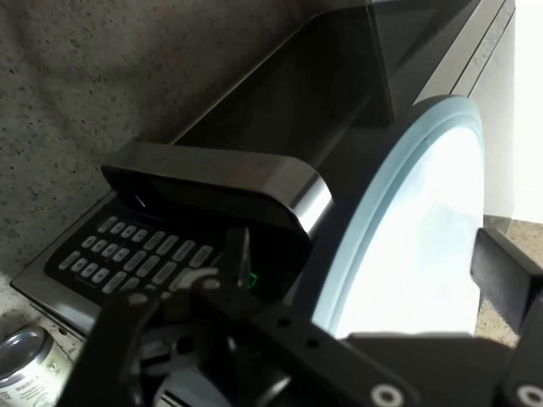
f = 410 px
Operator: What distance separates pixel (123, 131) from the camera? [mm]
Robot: Looks like 405 millimetres.
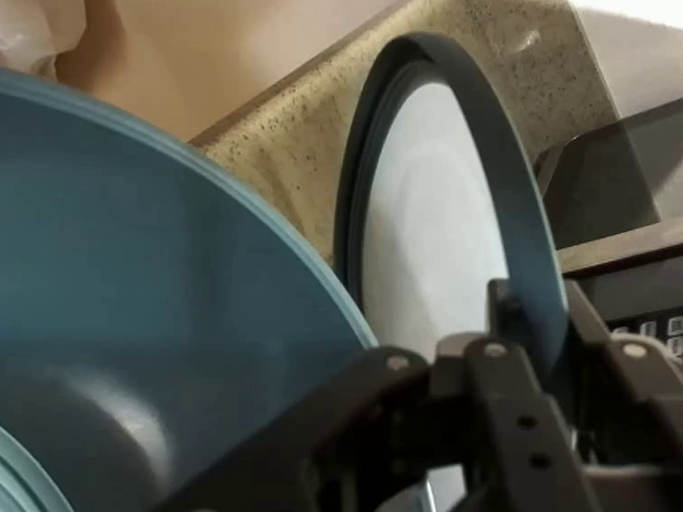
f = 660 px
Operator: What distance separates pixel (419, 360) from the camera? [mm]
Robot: Looks like 123 millimetres.
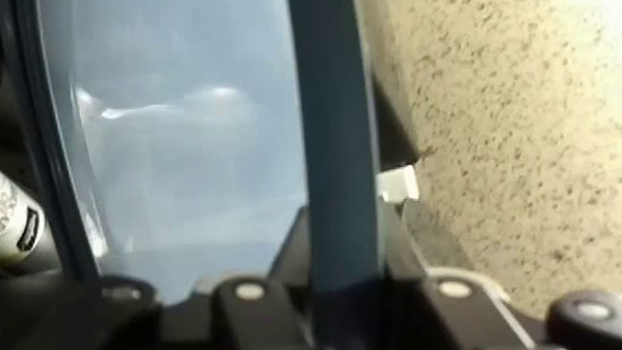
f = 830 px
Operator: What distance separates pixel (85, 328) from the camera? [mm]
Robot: Looks like 113 millimetres.
